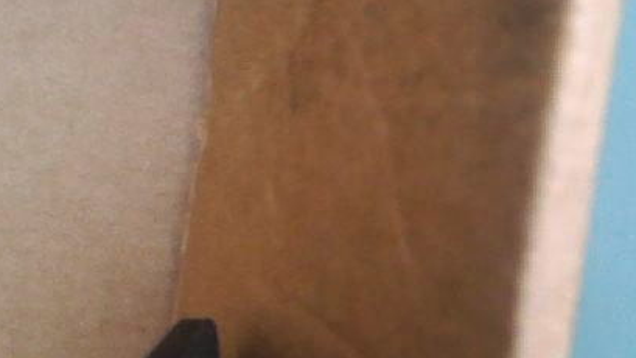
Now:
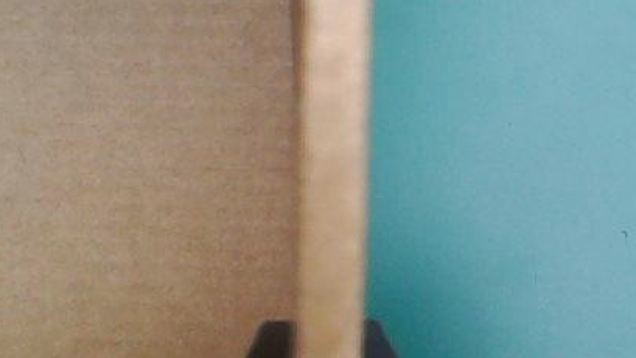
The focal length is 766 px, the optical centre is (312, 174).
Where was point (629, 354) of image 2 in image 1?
out of view
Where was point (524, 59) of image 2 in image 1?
out of view
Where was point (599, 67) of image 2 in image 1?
out of view
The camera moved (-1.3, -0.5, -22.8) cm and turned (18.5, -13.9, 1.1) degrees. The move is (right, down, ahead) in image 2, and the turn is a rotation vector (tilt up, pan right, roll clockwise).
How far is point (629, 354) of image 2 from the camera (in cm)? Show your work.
In image 1: out of view, so can't triangulate
Depth by eye ≈ 34.1 cm
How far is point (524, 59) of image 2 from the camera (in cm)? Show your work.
In image 1: out of view, so can't triangulate
Depth by eye ≈ 38.9 cm
